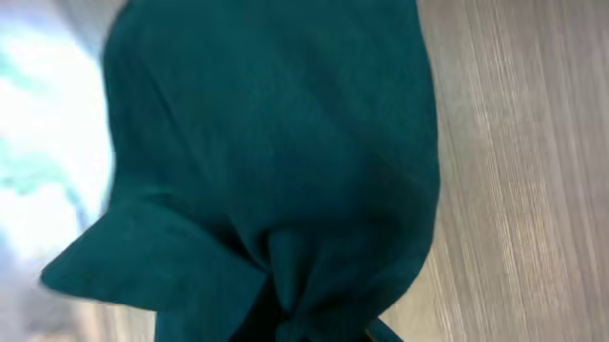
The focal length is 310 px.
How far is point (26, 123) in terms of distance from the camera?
0.260 metres

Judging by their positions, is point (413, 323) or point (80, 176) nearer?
point (80, 176)

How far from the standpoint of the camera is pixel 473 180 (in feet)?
1.044

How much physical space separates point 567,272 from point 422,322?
0.176 m

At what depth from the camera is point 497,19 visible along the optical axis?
0.320 meters

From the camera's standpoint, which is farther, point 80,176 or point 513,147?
point 513,147

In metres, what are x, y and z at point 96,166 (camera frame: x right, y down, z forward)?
(-0.183, -0.004, 0.268)

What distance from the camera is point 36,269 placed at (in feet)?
0.863

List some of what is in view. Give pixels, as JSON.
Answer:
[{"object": "fabric", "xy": [284, 142]}]

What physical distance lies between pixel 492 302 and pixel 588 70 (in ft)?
0.899

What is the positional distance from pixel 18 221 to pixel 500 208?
0.454 meters

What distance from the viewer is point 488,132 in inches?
12.59

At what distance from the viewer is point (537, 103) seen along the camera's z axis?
327mm

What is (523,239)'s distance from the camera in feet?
1.073

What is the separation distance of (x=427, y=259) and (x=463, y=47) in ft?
0.724

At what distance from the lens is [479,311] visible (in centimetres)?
32.1

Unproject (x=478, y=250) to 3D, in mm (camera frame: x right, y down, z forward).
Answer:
(180, 82, 320)

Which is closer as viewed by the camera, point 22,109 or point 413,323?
point 22,109
